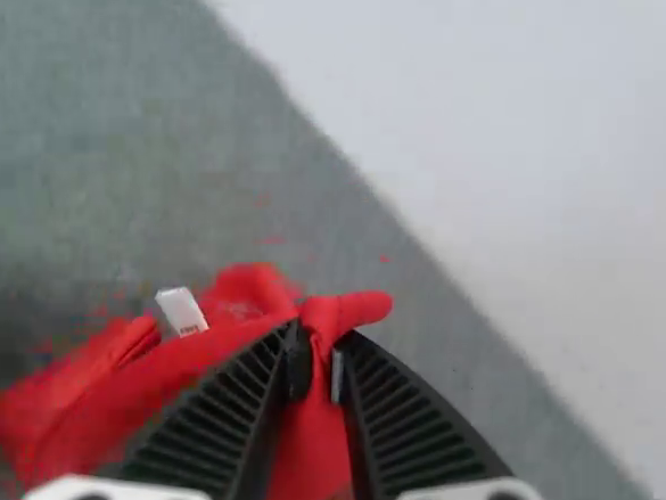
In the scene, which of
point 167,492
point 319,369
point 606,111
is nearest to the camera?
point 167,492

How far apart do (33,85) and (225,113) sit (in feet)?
0.501

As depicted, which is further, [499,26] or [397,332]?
[397,332]

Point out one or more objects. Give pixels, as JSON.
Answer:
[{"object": "red shirt", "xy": [224, 353]}]

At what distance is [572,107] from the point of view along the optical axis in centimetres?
38.7

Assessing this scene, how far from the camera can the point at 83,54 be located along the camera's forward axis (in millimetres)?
446

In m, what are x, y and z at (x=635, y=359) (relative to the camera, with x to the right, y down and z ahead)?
(0.277, 0.100, 0.462)

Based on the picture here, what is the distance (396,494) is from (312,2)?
0.496 m

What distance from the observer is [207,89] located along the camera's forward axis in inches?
19.20

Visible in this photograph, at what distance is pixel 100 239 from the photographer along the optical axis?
383mm

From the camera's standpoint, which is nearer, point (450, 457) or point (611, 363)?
point (450, 457)

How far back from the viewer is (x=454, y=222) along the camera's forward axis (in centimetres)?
51.7

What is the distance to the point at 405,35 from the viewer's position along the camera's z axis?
0.448m

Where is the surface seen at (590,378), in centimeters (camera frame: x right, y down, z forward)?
(25.5, 12.8, 50.3)

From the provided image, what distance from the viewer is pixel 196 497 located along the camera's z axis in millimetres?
74

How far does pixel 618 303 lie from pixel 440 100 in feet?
0.787

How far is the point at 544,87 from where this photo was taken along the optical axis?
1.289ft
